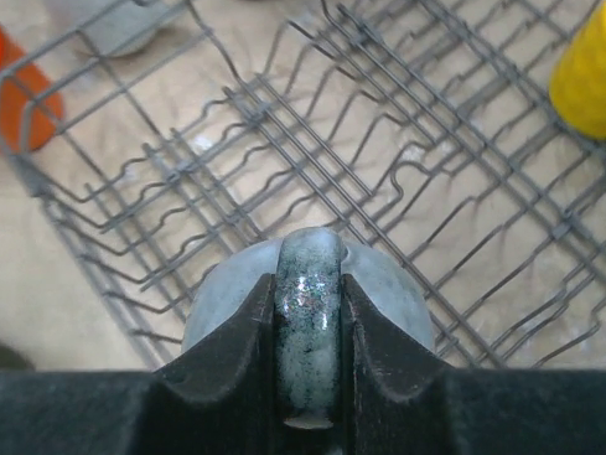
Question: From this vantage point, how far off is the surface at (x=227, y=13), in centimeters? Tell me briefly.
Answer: Somewhere near 45.8 centimetres.

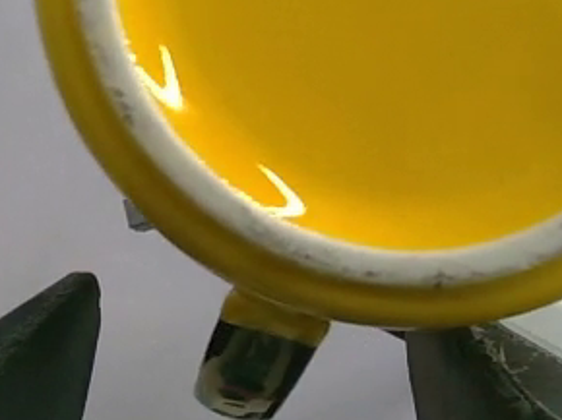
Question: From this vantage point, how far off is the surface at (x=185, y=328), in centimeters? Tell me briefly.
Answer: Somewhere near 72.3 centimetres.

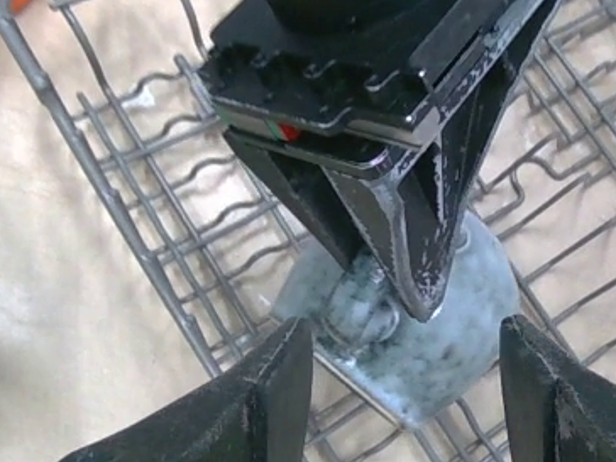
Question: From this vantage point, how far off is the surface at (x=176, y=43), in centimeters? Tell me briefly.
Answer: Somewhere near 40.7 centimetres.

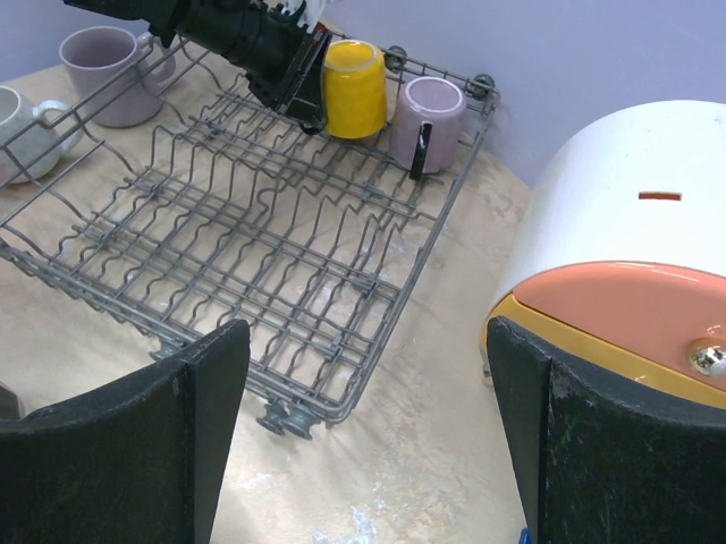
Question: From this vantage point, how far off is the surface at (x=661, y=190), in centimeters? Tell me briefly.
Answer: Somewhere near 26.9 centimetres.

